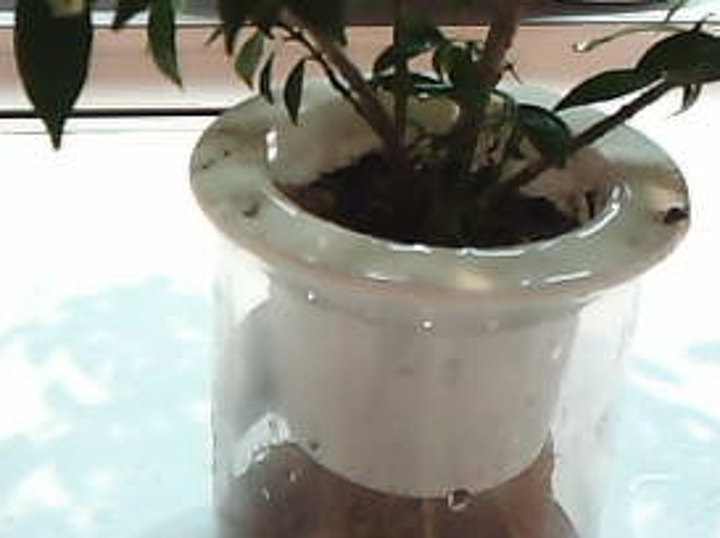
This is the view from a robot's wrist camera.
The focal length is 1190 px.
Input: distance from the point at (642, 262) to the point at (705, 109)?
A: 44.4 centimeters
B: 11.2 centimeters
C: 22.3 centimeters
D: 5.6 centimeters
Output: A
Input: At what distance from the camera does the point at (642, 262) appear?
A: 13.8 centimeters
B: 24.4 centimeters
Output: B
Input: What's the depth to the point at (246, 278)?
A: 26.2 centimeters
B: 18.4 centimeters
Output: A
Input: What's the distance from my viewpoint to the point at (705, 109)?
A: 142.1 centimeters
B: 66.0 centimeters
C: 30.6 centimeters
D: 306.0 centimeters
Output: B
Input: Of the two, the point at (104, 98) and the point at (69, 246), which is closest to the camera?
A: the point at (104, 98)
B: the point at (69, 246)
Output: B
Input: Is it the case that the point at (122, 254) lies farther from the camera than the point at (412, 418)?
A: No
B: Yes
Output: B
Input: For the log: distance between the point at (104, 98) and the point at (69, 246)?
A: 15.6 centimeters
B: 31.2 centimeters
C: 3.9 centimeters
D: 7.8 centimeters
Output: A
